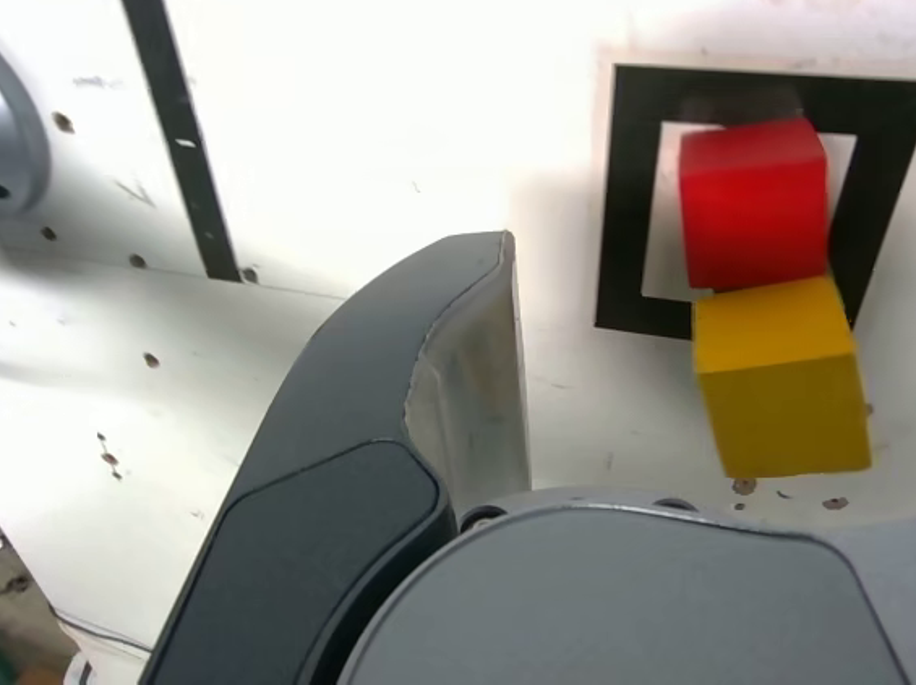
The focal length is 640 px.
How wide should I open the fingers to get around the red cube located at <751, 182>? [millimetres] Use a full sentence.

The red cube located at <751, 182> is approximately 39 millimetres in width.

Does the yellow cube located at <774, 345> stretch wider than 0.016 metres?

yes

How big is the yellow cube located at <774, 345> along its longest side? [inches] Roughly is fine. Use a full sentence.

The estimated length of the yellow cube located at <774, 345> is 2 inches.

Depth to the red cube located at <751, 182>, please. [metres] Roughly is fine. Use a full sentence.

From the lens, the red cube located at <751, 182> is about 0.18 metres away.

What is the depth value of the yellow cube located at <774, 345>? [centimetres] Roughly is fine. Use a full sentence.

The range from the camera to the yellow cube located at <774, 345> is 17 centimetres.

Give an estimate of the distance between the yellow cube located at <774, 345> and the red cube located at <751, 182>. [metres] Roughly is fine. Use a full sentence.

The distance separating the yellow cube located at <774, 345> and the red cube located at <751, 182> is roughly 0.05 metres.

